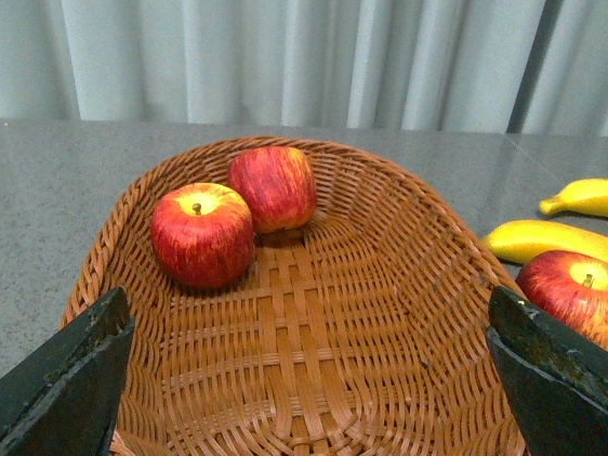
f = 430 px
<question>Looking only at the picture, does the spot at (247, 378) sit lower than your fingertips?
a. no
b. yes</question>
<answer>b. yes</answer>
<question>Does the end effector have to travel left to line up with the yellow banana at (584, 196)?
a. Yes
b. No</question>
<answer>b. No</answer>
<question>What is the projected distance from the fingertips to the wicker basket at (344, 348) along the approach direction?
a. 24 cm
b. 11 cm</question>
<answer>b. 11 cm</answer>
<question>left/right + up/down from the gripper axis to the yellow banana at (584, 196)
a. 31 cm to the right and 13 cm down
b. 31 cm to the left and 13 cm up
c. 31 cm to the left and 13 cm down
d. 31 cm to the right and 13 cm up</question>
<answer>a. 31 cm to the right and 13 cm down</answer>
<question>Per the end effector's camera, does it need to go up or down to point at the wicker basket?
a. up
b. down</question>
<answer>b. down</answer>
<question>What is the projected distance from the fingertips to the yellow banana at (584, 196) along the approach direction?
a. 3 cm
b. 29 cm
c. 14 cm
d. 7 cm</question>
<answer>b. 29 cm</answer>
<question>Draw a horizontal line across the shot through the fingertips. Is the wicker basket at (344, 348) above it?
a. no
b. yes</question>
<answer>a. no</answer>
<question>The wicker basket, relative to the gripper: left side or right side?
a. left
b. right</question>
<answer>b. right</answer>
